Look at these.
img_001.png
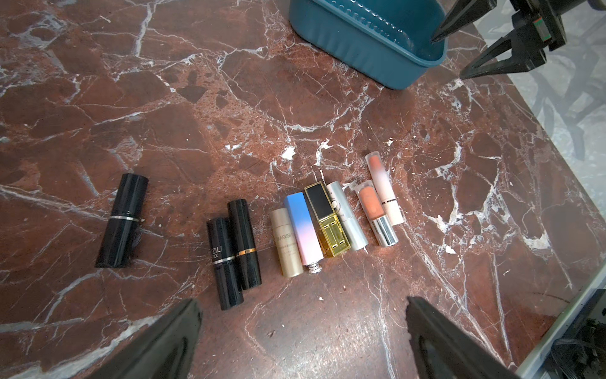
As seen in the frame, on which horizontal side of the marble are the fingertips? right
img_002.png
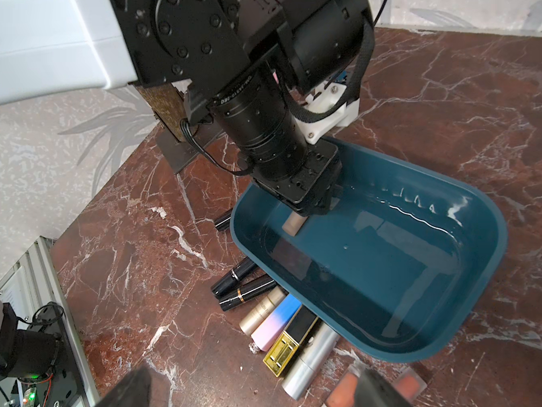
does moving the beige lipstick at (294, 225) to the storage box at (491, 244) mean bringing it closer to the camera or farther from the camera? closer
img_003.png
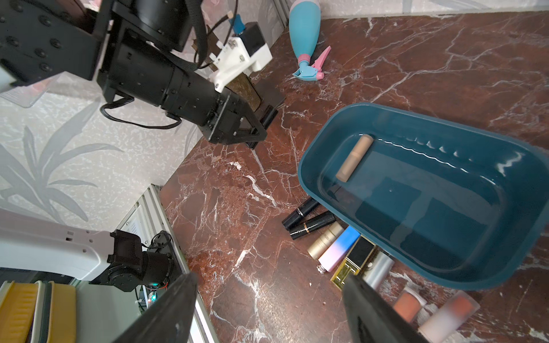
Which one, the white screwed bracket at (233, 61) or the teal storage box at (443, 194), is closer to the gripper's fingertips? white screwed bracket
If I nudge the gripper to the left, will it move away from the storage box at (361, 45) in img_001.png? yes
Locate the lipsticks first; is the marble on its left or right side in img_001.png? left
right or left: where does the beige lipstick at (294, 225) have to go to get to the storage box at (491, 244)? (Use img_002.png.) right
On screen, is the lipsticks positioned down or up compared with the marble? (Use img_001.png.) down
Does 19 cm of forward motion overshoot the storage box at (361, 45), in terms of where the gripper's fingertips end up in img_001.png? no
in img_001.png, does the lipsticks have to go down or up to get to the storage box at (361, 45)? up
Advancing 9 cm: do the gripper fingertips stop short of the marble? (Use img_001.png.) yes
